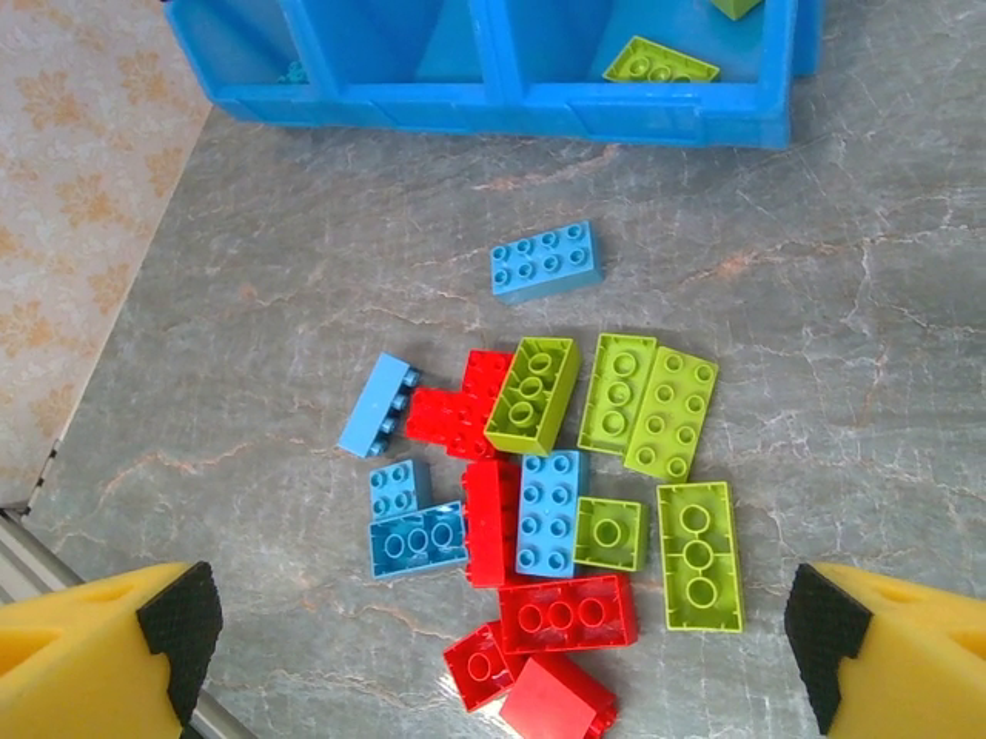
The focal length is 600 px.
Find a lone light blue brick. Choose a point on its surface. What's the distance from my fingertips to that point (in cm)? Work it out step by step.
Where the fingertips would meet: pixel (501, 590), depth ≈ 9.3 cm
Lone light blue brick: pixel (544, 257), depth ≈ 35.0 cm
Forward = object depth - fingertip depth = 35.0 - 9.3 = 25.7 cm
Right of the fingertips ≈ 2.6 cm
Down from the fingertips ≈ -9.7 cm
Total distance = √(forward² + right² + down²) = √(25.7² + 2.6² + (-9.7)²) = 27.6 cm
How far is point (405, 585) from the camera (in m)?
0.358
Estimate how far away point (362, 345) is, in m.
0.425
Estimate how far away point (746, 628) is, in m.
0.273
